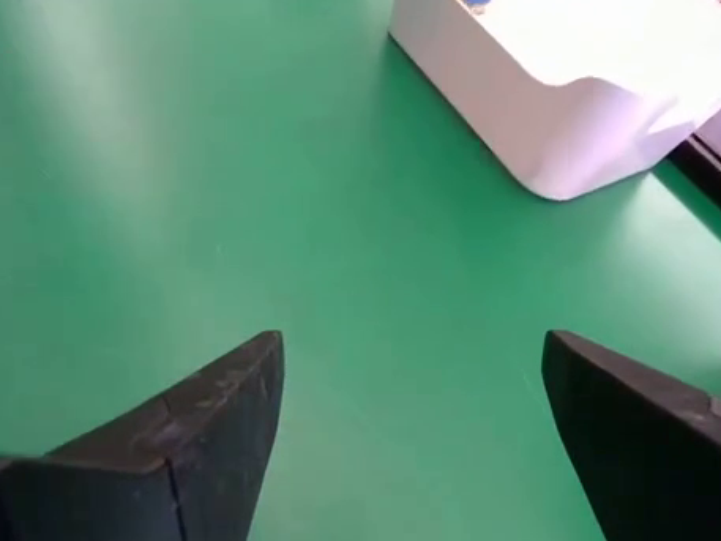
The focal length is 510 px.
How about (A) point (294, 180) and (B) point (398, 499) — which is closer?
(B) point (398, 499)

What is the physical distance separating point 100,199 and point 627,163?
0.277 metres

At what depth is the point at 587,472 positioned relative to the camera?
0.296 feet

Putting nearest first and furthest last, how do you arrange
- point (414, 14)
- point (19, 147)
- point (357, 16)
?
point (19, 147) → point (414, 14) → point (357, 16)

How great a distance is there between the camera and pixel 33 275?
0.203m

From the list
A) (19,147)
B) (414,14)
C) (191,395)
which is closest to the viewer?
(191,395)

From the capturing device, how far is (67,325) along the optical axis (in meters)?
0.196

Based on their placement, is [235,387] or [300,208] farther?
[300,208]

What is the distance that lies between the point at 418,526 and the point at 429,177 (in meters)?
0.176

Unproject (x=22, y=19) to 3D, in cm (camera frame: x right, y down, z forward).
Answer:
(-18.6, -13.9, 28.4)

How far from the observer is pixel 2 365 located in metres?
0.183

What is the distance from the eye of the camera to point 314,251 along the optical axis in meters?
0.239

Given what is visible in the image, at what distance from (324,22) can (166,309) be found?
0.769ft

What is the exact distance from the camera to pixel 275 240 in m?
0.238

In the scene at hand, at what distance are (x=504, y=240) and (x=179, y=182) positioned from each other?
0.165 meters

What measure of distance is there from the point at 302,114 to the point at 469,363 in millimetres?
164

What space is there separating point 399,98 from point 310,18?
0.298ft

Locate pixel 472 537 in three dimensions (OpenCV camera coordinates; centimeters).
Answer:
(4.1, 9.7, 18.5)

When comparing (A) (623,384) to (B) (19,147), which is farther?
(B) (19,147)

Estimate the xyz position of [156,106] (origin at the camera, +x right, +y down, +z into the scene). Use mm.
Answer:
(-106, -86, 269)

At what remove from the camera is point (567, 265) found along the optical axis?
27.0cm

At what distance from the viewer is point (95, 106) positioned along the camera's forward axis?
25.9 cm

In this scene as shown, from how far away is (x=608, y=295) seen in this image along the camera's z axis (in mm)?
264
